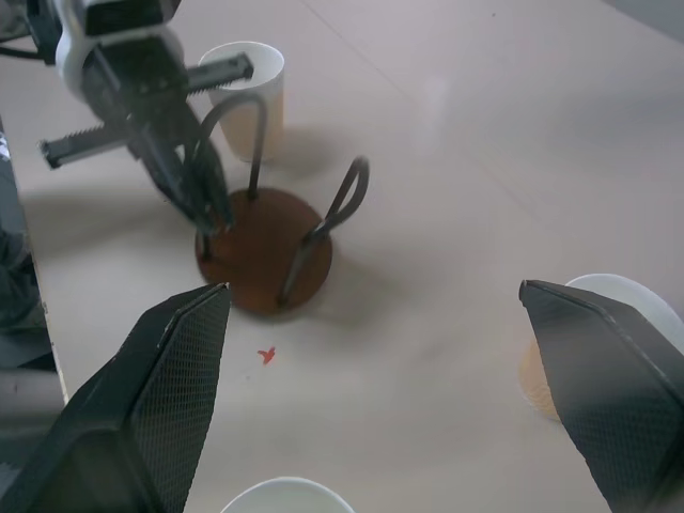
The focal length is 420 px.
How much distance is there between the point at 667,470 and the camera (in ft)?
0.20

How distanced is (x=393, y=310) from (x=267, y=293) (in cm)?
9.7

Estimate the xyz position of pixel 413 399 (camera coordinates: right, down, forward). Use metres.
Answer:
(0.052, 0.097, 0.286)

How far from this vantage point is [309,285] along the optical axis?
326 millimetres

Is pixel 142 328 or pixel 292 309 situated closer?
pixel 142 328

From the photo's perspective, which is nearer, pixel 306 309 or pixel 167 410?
pixel 167 410

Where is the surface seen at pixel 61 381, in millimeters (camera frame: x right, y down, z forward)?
(-195, 89, 295)

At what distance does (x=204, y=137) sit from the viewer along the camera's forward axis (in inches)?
8.98

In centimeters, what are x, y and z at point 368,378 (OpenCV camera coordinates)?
(2.2, 8.5, 29.3)

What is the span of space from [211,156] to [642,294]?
0.30 meters

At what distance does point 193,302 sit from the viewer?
0.08 metres

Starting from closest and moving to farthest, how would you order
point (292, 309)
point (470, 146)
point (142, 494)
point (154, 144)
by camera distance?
point (142, 494) → point (154, 144) → point (292, 309) → point (470, 146)

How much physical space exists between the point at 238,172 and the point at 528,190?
0.891 ft

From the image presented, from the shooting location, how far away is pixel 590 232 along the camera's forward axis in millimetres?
368

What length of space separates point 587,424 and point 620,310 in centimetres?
2.2

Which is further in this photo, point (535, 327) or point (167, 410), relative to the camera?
point (535, 327)

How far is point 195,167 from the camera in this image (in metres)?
0.23

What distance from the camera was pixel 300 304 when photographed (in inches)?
12.50

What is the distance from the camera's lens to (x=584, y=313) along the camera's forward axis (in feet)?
0.25

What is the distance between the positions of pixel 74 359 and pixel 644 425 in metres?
0.34

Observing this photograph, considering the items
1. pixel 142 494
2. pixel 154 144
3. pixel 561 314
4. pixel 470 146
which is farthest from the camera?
pixel 470 146

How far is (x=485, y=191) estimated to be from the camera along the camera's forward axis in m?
0.39
